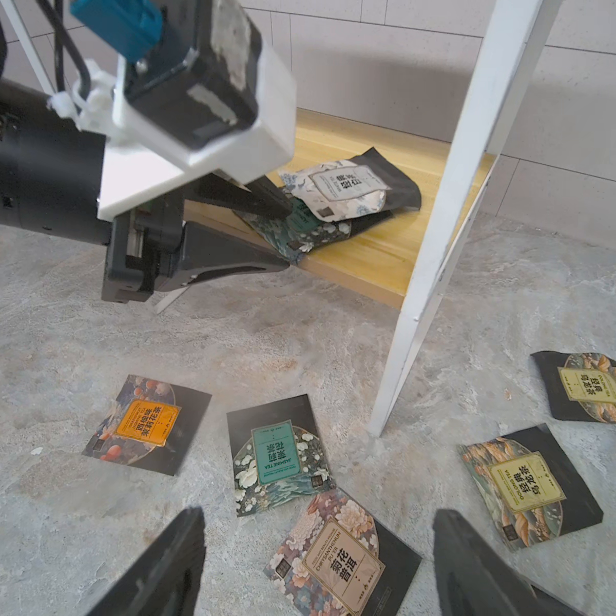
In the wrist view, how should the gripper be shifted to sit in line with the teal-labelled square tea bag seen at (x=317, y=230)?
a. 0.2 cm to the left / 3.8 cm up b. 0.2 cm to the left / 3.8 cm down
a
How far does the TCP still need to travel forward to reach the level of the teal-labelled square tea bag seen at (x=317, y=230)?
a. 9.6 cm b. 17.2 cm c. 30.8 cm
b
